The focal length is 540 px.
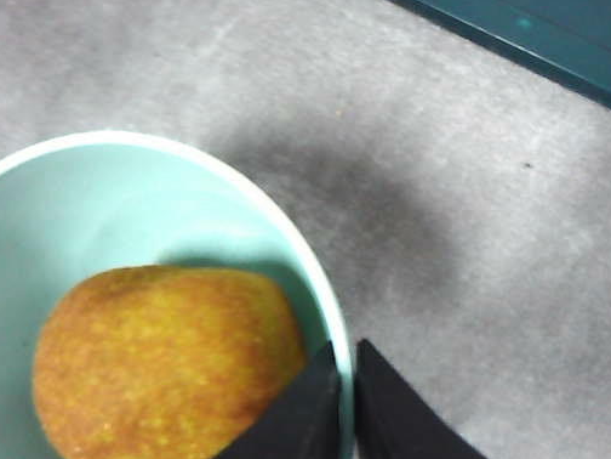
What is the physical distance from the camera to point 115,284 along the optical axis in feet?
0.458

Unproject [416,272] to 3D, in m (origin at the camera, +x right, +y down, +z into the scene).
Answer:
(0.033, 0.013, 0.160)

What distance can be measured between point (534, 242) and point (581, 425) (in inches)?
1.99

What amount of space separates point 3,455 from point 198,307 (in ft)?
0.249

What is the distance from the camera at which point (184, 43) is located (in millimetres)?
194

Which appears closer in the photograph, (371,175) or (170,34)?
(371,175)

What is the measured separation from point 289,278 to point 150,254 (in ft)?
0.152

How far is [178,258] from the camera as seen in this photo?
0.163 metres

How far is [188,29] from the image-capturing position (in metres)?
0.194

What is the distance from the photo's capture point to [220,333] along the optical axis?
0.126 meters

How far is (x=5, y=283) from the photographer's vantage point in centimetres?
15.7

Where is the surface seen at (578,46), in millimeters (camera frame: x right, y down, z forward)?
(76, -51, 147)

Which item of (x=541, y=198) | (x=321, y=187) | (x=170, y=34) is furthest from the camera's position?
(x=170, y=34)

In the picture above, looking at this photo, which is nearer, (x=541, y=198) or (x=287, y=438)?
(x=287, y=438)

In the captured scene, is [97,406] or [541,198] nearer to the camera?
[97,406]

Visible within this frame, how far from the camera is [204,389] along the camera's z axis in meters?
0.123

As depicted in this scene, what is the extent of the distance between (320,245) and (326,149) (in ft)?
0.101

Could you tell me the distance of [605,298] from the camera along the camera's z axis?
14.3 cm

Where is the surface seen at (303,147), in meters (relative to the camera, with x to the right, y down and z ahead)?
(-0.001, -0.026, 0.176)

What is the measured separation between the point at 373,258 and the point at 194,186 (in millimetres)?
57

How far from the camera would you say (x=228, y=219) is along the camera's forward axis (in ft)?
0.507

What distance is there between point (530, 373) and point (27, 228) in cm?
14.3

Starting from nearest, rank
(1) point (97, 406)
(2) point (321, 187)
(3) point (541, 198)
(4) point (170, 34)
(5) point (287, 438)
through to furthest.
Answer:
1. (5) point (287, 438)
2. (1) point (97, 406)
3. (3) point (541, 198)
4. (2) point (321, 187)
5. (4) point (170, 34)
